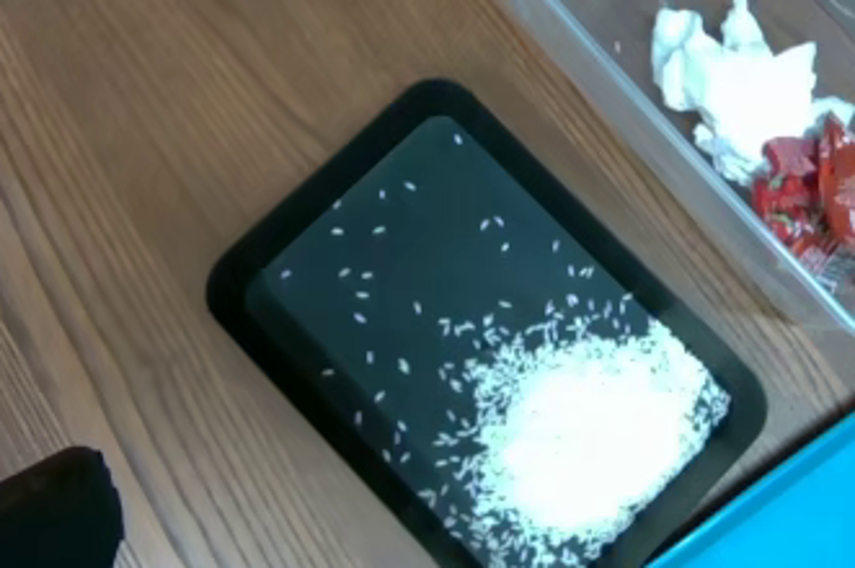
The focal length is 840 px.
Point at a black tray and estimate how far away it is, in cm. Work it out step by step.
Pixel: (437, 179)
Endpoints: (319, 173), (662, 541)
Apparent size = √((662 − 319)² + (541 − 173)²) = 503 px
Physical size ≈ 28.8 cm
Distance from the camera = focal length × physical size / apparent size = 840 × 28.8 / 503 = 48.1 cm
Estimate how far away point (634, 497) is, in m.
0.469
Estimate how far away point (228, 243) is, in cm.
49.5
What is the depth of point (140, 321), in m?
0.483
